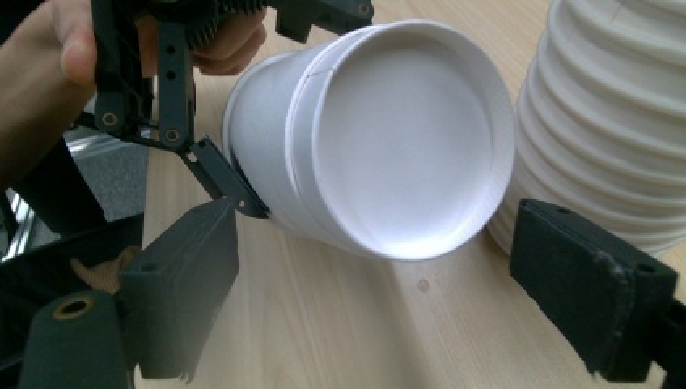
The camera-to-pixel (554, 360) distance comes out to 16 cm.
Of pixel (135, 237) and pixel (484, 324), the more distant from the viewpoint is pixel (135, 237).
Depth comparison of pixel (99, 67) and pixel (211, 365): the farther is pixel (211, 365).
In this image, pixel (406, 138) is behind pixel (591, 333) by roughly 2 cm.
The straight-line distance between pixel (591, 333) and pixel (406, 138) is 6 cm.
